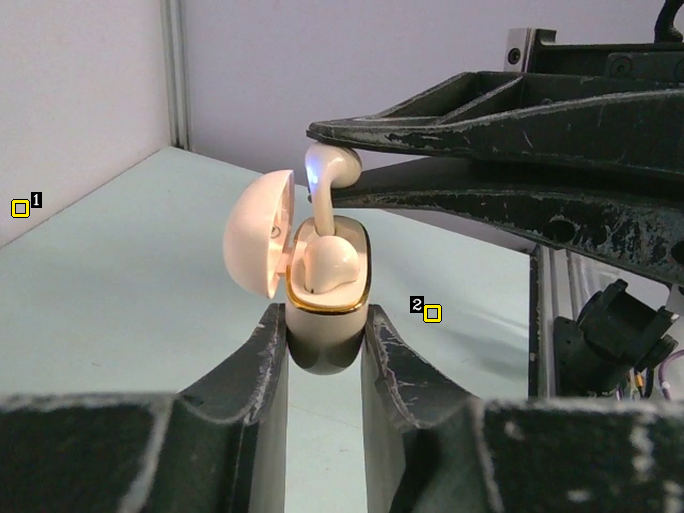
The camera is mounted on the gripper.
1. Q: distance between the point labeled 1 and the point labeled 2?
23.2 inches
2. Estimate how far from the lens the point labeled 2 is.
25.1 inches
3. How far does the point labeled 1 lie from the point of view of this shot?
24.7 inches
